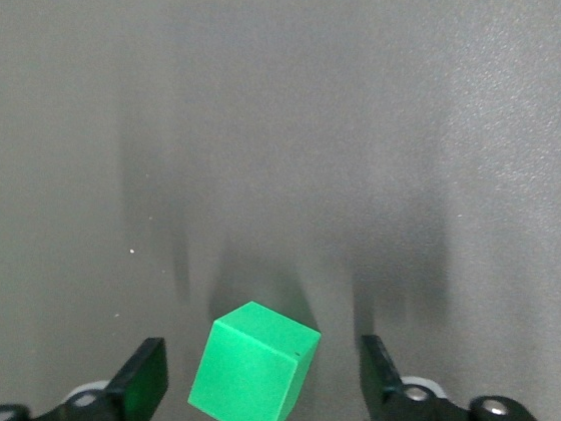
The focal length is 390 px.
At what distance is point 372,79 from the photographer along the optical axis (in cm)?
15.9

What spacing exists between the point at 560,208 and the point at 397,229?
5.7cm

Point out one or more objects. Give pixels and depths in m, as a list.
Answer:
- green cube (253, 384): 0.134 m

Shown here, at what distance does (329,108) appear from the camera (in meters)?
0.165

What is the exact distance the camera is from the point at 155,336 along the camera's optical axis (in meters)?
0.191

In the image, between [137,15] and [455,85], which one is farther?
[137,15]

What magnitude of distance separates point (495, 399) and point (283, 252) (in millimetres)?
96

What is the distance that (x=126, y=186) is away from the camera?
19.9 cm

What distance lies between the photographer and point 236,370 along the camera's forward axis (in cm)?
13.7

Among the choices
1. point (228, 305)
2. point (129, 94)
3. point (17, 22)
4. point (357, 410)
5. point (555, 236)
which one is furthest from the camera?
point (17, 22)

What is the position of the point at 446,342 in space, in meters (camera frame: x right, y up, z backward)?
(0.064, -0.051, -0.148)

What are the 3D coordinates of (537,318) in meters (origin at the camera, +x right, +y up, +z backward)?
(0.094, -0.039, -0.138)

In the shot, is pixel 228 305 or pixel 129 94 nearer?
pixel 228 305

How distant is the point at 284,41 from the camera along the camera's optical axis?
0.566 ft

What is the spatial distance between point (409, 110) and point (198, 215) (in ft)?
0.340

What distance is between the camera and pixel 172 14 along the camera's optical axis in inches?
7.54

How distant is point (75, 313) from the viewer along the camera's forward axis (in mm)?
208

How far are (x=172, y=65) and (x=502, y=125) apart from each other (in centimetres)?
14.9
